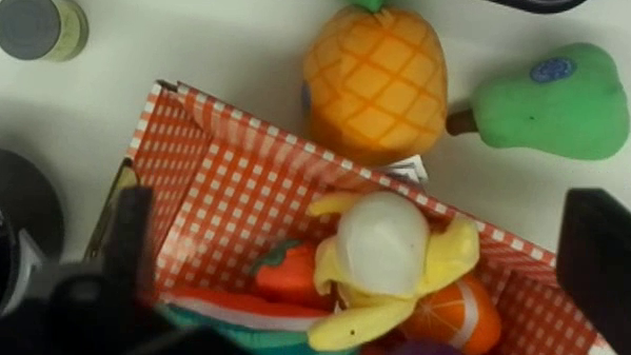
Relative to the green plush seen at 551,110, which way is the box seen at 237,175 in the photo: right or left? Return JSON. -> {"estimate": "left"}
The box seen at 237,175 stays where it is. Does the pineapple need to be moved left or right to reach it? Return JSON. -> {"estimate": "left"}
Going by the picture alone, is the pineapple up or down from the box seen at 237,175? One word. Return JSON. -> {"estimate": "up"}
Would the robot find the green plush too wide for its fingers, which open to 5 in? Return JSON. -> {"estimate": false}
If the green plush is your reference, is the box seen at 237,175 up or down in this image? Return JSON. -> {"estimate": "down"}
